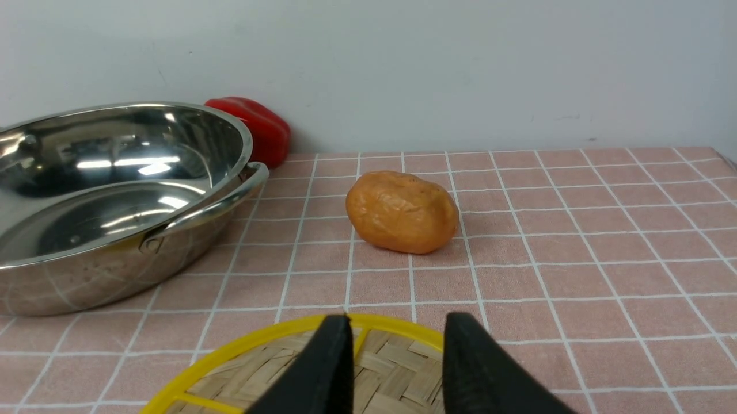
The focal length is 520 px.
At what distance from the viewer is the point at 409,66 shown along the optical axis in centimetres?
53.7

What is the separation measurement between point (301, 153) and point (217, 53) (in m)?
0.13

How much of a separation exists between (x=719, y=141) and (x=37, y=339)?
0.65 m

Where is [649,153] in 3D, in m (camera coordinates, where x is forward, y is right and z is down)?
(0.529, 0.272, -0.063)

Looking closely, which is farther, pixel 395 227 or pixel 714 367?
pixel 395 227

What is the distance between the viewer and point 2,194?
478 millimetres

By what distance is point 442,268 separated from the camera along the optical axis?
40.1cm

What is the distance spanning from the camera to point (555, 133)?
0.56 meters

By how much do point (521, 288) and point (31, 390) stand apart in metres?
0.33

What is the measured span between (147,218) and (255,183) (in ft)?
0.54

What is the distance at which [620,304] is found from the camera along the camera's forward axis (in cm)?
35.7

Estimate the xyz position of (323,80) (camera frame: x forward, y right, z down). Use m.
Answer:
(0.552, -0.059, -0.144)

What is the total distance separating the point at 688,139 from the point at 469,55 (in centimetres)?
25.3

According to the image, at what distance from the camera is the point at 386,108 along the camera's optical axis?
22.21 inches

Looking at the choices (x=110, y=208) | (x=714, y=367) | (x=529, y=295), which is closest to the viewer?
(x=714, y=367)

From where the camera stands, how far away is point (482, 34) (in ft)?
1.68

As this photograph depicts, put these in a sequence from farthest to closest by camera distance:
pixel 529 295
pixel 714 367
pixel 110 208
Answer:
pixel 110 208
pixel 529 295
pixel 714 367

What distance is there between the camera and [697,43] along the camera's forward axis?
50.2 centimetres

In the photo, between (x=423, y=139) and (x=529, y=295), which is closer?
(x=529, y=295)

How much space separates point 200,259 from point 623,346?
1.055 ft

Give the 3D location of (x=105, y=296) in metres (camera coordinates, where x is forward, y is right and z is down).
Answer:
(0.378, -0.197, 0.058)

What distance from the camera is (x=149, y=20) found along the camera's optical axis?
530mm

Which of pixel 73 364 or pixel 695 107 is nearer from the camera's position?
pixel 73 364
